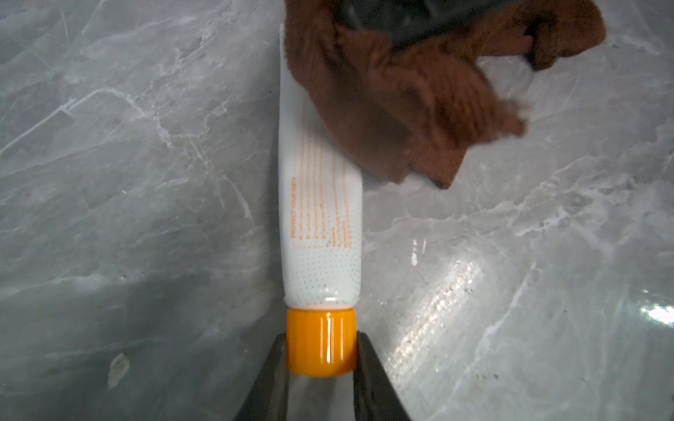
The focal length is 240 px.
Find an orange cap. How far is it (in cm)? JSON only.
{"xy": [321, 331], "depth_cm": 8.8}
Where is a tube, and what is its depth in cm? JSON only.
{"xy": [319, 176], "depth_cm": 10.9}
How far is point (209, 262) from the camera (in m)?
0.118
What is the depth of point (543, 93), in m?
0.142
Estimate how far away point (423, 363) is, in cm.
10.9
